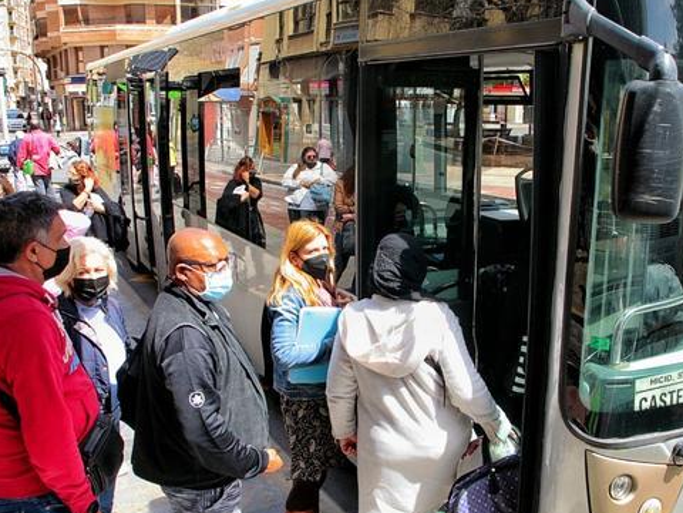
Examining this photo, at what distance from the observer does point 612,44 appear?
7.32 feet

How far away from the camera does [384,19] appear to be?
3618 millimetres

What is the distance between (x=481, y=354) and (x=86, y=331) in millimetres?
1894

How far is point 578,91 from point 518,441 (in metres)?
1.43

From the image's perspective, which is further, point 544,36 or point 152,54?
point 152,54

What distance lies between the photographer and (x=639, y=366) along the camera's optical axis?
2591 millimetres

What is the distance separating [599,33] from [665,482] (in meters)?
1.55

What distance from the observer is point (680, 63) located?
8.04 feet

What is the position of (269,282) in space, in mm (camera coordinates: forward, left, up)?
(5138, 465, -174)

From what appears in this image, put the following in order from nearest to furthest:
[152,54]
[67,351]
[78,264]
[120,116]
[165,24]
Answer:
[67,351], [78,264], [152,54], [120,116], [165,24]

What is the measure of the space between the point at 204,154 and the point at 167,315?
13.2ft

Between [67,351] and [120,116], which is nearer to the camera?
[67,351]

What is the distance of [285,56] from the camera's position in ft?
15.9

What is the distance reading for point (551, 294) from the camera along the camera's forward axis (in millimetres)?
2635

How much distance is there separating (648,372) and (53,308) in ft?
6.46

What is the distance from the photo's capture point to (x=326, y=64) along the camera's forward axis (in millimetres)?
4234

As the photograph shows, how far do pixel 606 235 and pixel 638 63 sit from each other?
57 centimetres

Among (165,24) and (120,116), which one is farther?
(165,24)

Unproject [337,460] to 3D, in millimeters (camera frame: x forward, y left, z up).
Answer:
(3603, 14, -948)

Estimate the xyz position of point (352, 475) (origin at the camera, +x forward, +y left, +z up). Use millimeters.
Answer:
(4793, -69, -1351)

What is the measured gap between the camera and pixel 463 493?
2795mm

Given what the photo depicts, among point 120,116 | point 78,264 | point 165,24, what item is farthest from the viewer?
point 165,24

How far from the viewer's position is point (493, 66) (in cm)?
372
